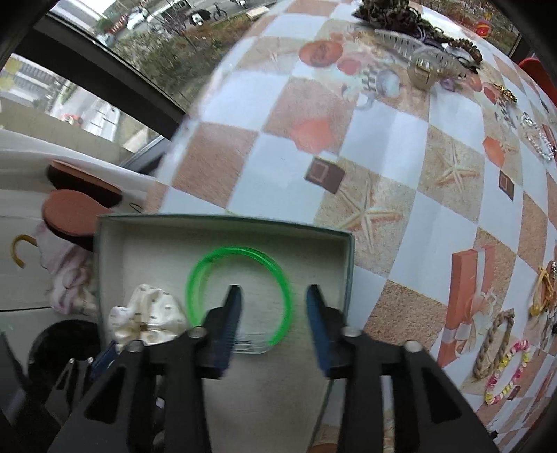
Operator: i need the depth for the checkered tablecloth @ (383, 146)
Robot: 0.131 meters
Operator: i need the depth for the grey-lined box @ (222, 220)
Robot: 0.122 meters
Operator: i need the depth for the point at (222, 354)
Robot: 0.073 meters
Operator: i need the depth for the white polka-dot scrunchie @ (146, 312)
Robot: 0.143 meters
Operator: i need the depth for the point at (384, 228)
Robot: 0.129 meters
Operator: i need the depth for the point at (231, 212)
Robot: 0.154 meters
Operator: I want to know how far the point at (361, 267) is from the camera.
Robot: 0.131 meters
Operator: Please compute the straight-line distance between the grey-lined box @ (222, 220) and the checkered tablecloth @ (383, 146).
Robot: 0.123 meters
